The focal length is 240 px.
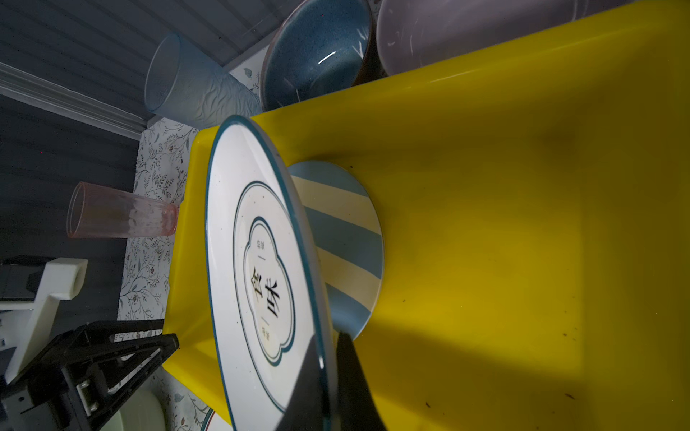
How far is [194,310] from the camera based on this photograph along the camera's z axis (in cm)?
27.9

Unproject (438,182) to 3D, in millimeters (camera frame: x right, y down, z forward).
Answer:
(95, -23, 216)

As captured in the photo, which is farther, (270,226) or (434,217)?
(434,217)

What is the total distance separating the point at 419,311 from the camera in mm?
210

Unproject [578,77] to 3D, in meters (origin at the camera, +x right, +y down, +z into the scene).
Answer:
(0.122, -0.062, 0.120)

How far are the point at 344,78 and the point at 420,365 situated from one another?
0.29m

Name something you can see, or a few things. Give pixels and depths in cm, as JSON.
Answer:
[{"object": "white plate", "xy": [257, 261], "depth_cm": 16.4}]

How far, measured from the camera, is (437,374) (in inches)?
7.72

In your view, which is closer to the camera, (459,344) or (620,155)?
(620,155)

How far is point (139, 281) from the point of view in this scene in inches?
21.07

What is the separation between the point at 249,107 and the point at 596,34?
12.23 inches

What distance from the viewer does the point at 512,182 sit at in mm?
186

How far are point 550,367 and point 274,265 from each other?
193mm

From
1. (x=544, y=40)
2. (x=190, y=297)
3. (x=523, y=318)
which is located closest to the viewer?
(x=544, y=40)

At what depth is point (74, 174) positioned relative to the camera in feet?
1.90

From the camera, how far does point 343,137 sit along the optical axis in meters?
0.22

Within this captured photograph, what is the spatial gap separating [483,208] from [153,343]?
325 mm

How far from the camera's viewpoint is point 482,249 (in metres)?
0.19
